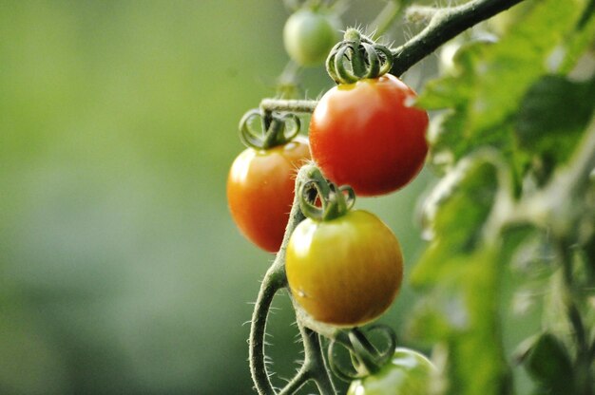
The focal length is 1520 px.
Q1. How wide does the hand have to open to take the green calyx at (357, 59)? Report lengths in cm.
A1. Approx. 1.5 centimetres.

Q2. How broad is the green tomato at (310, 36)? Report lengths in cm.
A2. Approx. 1.7 centimetres.

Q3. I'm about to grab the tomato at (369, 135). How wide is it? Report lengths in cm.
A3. Approx. 2.8 centimetres.

